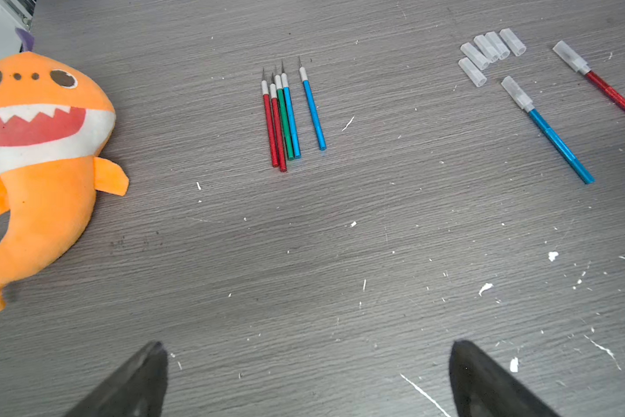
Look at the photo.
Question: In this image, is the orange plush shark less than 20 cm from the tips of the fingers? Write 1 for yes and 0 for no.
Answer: 0

